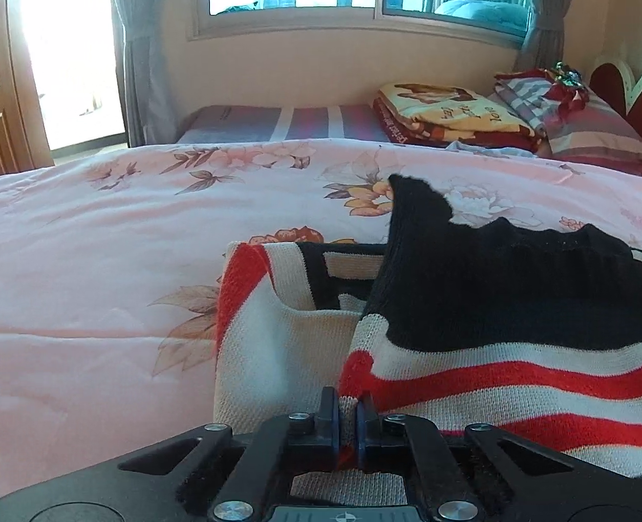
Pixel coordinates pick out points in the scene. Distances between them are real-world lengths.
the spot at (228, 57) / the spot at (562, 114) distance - 57 inches.
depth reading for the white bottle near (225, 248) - Not in the image.
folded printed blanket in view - True.
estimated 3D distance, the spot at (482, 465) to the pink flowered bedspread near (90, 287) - 11 inches.
